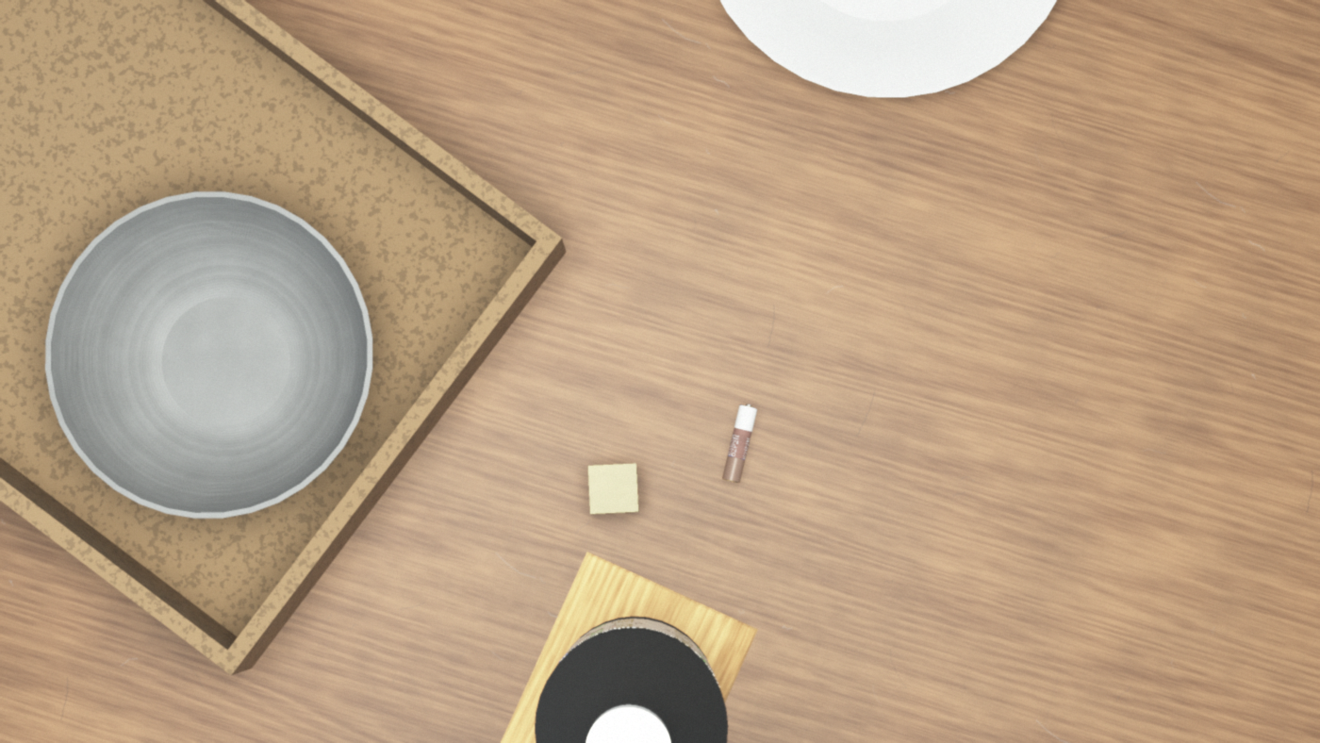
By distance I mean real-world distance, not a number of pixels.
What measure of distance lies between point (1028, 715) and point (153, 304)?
0.554 m

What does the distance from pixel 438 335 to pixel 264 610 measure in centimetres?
19.4

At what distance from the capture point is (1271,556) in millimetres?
1552

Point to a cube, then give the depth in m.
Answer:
(613,488), 1.526 m

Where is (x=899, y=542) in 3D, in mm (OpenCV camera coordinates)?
(138, 98, 1552)

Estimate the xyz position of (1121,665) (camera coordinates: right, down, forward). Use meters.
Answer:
(0.265, 0.169, 1.548)

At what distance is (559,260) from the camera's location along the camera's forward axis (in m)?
1.560

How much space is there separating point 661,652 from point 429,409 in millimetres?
462

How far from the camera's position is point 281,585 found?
1.475m

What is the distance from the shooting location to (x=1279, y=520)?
5.096ft

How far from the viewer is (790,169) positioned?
1.565 meters

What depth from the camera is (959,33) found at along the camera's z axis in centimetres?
155.8

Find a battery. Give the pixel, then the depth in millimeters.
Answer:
(739, 443), 1545 millimeters

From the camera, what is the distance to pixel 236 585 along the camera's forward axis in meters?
1.547

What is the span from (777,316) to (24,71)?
45.9 centimetres

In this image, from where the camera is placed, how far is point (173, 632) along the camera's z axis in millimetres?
1548
